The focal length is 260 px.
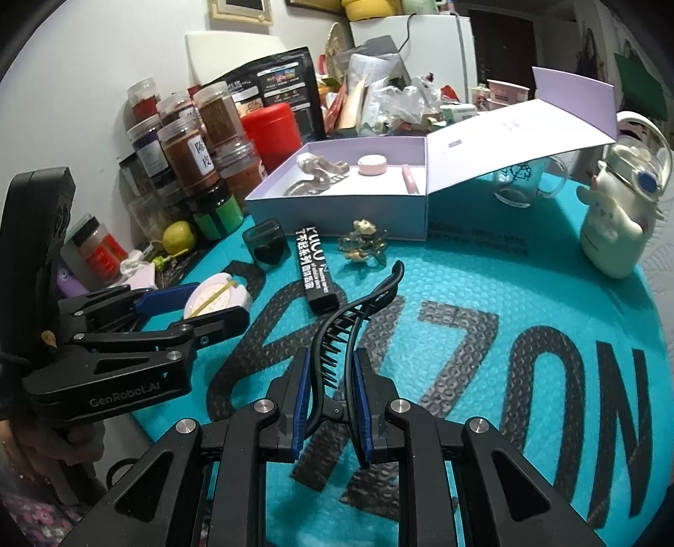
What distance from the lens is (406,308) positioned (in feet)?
0.713

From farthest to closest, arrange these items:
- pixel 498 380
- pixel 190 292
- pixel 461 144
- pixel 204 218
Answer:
pixel 204 218, pixel 461 144, pixel 190 292, pixel 498 380

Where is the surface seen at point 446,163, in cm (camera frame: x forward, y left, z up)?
(25.7, -12.3, 12.5)

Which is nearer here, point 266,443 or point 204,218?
point 266,443

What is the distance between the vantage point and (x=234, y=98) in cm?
42.3

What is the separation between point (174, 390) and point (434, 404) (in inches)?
6.22

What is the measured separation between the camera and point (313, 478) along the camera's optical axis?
130 millimetres

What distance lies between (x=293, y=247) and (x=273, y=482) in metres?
0.253

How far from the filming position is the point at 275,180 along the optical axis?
0.373 meters

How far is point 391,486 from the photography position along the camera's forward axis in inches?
4.67

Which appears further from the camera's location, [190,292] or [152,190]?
[152,190]

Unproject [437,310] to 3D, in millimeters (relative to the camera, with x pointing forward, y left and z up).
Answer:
(209, -86, -31)

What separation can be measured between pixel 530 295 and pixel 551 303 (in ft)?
0.082

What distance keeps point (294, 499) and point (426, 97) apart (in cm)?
68.8

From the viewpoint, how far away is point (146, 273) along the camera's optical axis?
0.306 m

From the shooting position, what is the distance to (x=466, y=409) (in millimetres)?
145

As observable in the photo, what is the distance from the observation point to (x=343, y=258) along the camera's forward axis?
0.281m
